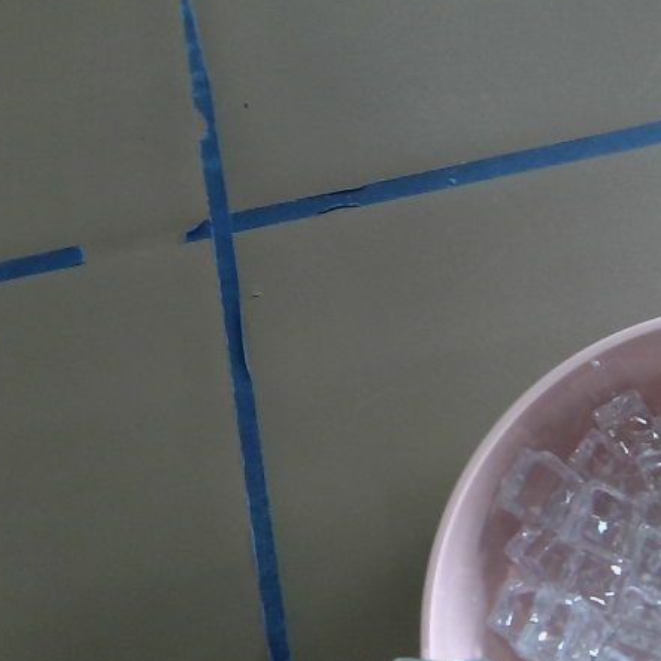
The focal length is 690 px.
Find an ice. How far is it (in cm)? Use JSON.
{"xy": [537, 490], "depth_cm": 26.0}
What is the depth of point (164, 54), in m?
0.352
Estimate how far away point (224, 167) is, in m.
0.340
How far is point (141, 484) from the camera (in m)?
0.325
